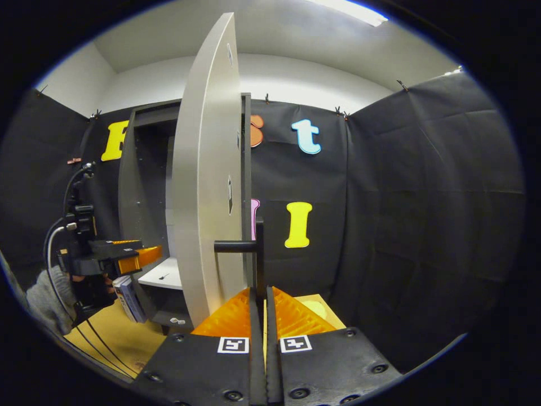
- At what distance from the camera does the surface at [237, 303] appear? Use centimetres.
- Maybe 10.4 cm.
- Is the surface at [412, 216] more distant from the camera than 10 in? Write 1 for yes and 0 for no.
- 1
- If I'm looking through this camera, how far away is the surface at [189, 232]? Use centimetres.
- 9.8 cm or so.
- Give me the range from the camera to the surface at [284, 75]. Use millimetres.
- Maybe 1094 mm.
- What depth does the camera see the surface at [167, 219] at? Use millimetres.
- About 644 mm.
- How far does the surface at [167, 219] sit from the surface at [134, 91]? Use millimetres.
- I get 1380 mm.
